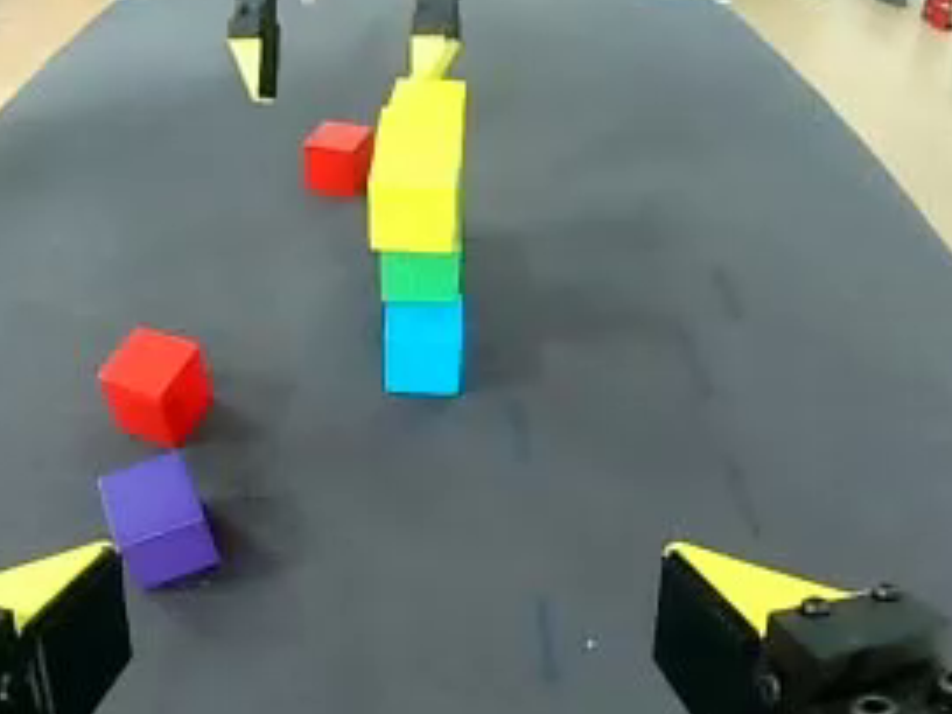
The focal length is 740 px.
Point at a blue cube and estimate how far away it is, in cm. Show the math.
Location: (421, 358)
Edges: (425, 302), (425, 393)
Span in pixels = 393 - 302 = 91 px
Real span ≈ 3.7 cm
Distance from the camera = focal length × real span / span in pixels = 740 × 3.7 / 91 = 30.1 cm
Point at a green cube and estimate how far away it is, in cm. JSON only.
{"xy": [414, 278], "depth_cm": 27.9}
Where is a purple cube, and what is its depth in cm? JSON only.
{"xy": [152, 498], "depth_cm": 21.7}
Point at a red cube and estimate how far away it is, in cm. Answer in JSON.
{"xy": [159, 376], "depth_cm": 26.0}
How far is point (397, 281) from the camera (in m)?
0.281
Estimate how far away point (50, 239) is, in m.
0.378
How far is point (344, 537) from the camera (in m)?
0.244
